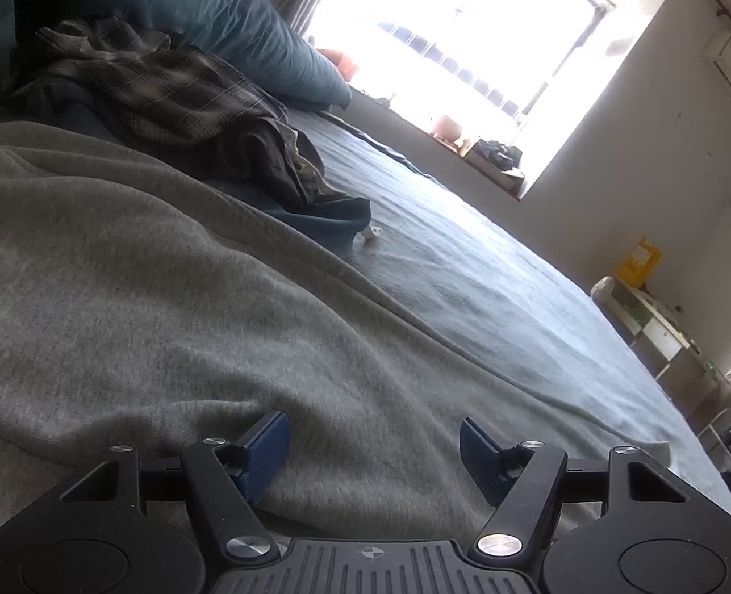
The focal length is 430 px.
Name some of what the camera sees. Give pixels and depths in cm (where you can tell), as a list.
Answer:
- bed (487, 268)
- blue quilt (237, 13): 57.5 cm

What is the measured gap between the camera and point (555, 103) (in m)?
2.219

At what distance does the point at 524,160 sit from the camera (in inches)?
89.17

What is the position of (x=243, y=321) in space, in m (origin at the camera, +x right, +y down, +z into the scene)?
(-0.064, 0.012, 0.218)

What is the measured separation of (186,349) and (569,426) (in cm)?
33.5

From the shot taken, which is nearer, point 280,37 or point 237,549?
point 237,549

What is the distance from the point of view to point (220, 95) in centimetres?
34.4

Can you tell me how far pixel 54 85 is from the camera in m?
0.235

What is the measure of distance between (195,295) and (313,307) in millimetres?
74

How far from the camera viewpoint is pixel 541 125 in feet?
7.386

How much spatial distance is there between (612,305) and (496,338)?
78.14 inches

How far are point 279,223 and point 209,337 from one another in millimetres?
127

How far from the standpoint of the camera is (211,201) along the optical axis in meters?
0.272

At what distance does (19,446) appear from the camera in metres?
0.098

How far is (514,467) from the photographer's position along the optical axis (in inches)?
3.93

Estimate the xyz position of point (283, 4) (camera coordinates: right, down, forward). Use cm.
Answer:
(-35.9, -127.5, 152.1)

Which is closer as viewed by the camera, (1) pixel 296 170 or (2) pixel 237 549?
(2) pixel 237 549

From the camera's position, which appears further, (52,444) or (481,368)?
(481,368)
